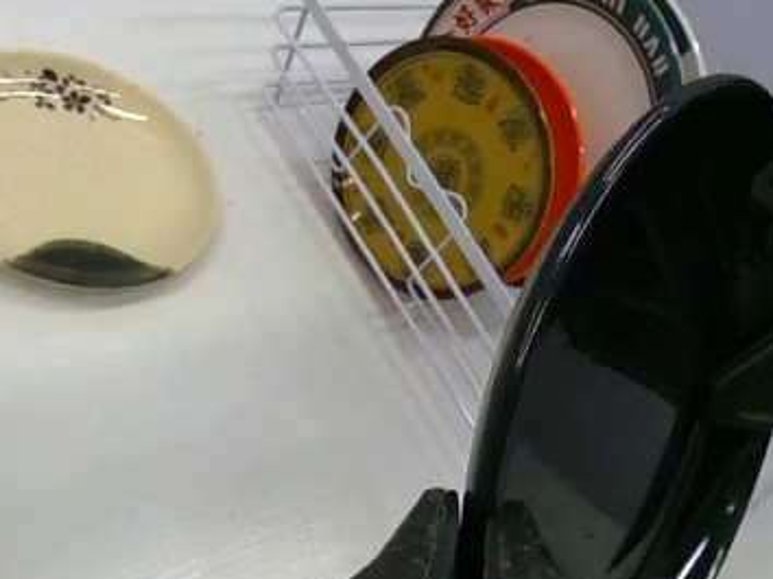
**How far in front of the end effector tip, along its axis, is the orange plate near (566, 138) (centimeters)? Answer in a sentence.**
To be level with the orange plate near (566, 138), the gripper must still advance 34.2 centimetres.

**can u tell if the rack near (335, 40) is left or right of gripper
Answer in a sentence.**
The lateral correction needed for the rack near (335, 40) is to the left.

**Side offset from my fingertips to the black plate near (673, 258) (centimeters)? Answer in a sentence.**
The arm's lateral step to align the jaws with the black plate near (673, 258) is 4.4 centimetres right.

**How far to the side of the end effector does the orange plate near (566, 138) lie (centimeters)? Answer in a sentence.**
Centering the tool tip on the orange plate near (566, 138) calls for a sideways translation of 3.7 centimetres right.

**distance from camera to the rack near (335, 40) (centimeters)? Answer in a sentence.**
The rack near (335, 40) sits 45.4 centimetres from the camera.

